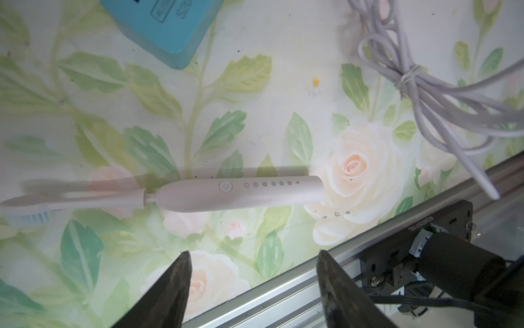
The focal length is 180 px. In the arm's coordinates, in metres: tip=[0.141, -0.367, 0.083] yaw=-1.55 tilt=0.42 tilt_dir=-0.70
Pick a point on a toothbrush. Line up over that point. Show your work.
Toothbrush: pixel (238, 193)
Going straight down, the gripper lands at: (233, 204)
Gap right in the image ≈ 0.001 m
Gap up in the image ≈ 0.017 m
Image right, in the arm's axes = (cos(yaw), sin(yaw)) = (cos(-1.55), sin(-1.55)) = (0.021, -1.000)
Image up, in the arm's axes = (-sin(yaw), cos(yaw)) = (1.000, 0.021)
Move = gap right × image right + gap up × image up = 0.001 × (0.021, -1.000) + 0.017 × (1.000, 0.021) = (0.017, -0.001) m
Goal = tip + move = (0.141, -0.367) + (0.017, -0.001) = (0.158, -0.368) m
Length of the move = √(0.017² + (-0.001)²) = 0.017 m
Lined up before moving (within 0.02 m)? 0.017 < 0.02, so yes
